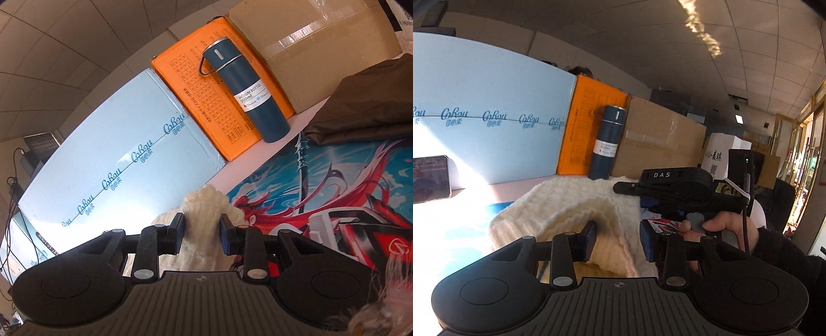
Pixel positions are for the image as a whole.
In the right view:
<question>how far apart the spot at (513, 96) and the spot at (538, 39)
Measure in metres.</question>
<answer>I'd say 4.186 m.</answer>
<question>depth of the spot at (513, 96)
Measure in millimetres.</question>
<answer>It's 316 mm away.</answer>
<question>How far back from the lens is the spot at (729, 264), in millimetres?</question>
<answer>Maybe 64 mm.</answer>
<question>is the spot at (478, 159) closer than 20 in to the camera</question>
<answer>Yes</answer>
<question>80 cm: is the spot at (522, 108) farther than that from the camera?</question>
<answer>No</answer>
